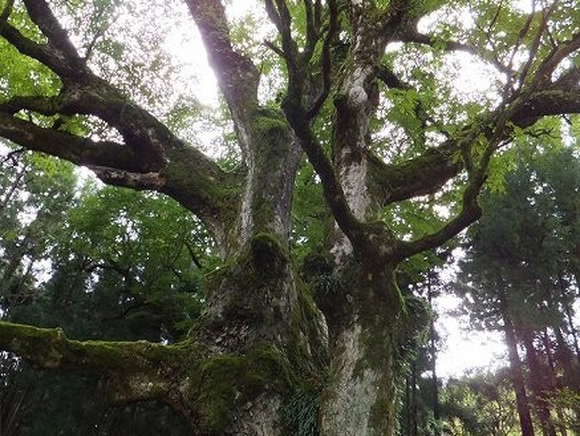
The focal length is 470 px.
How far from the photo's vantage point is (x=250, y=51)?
19.3 ft

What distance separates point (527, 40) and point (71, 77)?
16.0 ft

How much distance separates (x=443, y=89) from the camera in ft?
24.1

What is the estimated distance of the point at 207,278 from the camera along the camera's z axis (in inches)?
165

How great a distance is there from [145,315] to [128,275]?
104 cm

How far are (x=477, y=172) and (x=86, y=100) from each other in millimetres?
4152

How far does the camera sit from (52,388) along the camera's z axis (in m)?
11.1

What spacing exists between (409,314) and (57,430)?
9.19m

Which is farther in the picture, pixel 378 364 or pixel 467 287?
pixel 467 287

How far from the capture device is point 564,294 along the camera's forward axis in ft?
40.2

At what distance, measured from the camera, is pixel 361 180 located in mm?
4928

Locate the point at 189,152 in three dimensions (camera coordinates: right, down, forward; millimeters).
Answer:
(-1148, -747, 5330)

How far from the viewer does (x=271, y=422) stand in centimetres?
350

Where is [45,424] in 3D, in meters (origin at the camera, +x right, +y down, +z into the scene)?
(-5.56, 4.70, 10.66)

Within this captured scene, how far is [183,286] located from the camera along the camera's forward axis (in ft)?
34.1

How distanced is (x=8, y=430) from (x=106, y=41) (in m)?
10.6

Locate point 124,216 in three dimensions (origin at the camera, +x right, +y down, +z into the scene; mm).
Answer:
(-3615, -43, 10187)

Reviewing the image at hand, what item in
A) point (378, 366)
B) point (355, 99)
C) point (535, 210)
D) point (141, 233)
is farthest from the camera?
point (535, 210)

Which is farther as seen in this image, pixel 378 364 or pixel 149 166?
pixel 149 166

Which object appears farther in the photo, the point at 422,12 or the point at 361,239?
the point at 422,12

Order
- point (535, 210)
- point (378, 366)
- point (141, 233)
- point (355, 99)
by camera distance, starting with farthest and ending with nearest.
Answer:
point (535, 210) > point (141, 233) > point (355, 99) > point (378, 366)

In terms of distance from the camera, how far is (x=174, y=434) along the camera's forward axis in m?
10.7

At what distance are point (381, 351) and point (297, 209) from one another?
4632 millimetres
